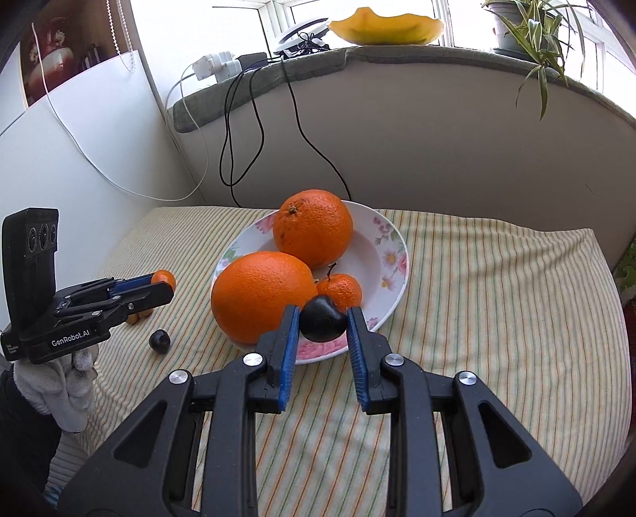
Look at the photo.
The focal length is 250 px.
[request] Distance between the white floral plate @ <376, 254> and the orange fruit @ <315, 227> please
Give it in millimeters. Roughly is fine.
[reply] 61
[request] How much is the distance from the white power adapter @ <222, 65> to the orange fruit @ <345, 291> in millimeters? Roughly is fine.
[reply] 491
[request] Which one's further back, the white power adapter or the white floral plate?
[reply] white power adapter
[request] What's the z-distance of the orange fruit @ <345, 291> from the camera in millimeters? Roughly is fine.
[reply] 174
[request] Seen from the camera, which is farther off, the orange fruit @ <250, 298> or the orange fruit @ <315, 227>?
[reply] orange fruit @ <315, 227>
